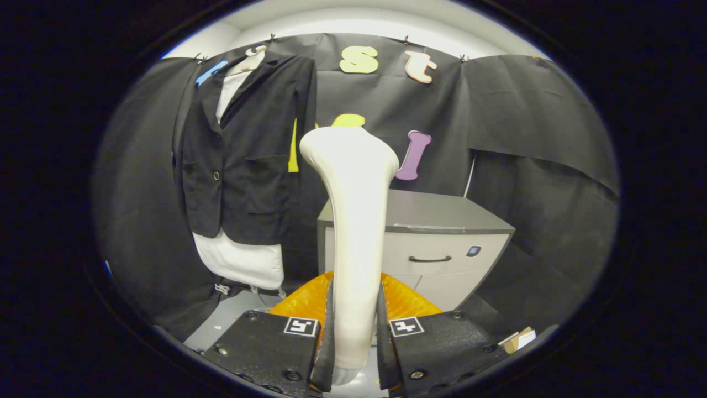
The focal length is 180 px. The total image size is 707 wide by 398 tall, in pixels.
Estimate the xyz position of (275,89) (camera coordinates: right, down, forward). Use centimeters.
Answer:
(-21.0, -31.8, 32.0)

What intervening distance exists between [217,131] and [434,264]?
673 mm

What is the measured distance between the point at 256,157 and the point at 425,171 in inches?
32.38

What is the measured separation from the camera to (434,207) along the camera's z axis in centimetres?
53.0

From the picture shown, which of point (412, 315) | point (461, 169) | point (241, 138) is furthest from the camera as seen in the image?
point (461, 169)

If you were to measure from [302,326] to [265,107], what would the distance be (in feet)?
1.54

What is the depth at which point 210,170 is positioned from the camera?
0.34m

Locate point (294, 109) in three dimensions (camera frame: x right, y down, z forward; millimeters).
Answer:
(-161, -264, 369)

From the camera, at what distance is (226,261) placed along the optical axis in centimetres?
38.9

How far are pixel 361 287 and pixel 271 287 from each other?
50.0 cm

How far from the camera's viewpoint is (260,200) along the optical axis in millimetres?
370

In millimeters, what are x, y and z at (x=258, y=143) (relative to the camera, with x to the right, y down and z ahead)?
(-235, -155, 351)

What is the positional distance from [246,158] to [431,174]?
86.4cm

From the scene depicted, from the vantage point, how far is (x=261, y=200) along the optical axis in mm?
370

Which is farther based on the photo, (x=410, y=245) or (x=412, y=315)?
(x=410, y=245)

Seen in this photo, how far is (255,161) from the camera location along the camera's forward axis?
13.94 inches

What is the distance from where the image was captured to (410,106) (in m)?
0.76

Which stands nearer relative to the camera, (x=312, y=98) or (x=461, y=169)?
(x=312, y=98)

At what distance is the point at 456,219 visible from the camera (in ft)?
1.40

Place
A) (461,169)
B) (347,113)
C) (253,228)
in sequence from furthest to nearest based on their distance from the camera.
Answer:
(461,169) > (347,113) > (253,228)

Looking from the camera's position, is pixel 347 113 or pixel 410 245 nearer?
pixel 410 245

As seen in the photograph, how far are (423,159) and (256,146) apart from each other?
2.650ft

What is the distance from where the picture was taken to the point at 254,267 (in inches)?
16.09
